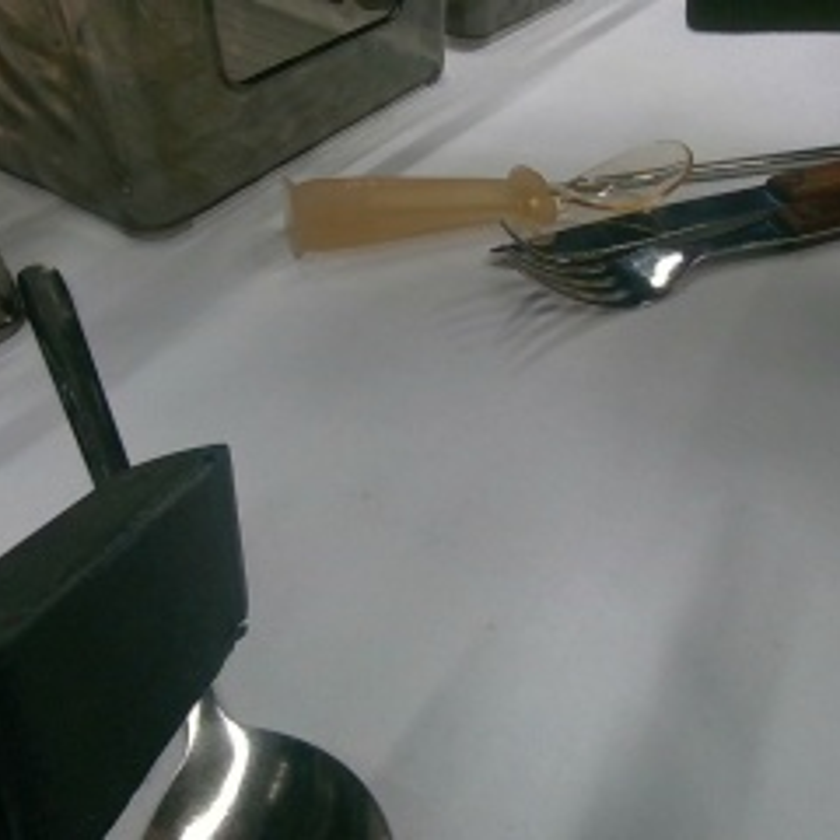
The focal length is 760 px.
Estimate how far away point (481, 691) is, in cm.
13.6
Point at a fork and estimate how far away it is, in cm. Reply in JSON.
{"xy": [624, 281], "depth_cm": 21.8}
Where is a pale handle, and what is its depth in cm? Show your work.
Pixel: (344, 211)
Endpoints: (290, 218), (547, 189)
Size in the image = √((547 − 290)² + (218 − 189)²) = 259 px
True size ≈ 7.8 cm
Distance = focal length × true size ÷ size in the image = 760 × 7.8 ÷ 259 = 22.9 cm
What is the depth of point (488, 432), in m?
0.18
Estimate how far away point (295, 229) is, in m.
0.21
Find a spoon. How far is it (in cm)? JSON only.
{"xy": [257, 785], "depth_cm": 11.8}
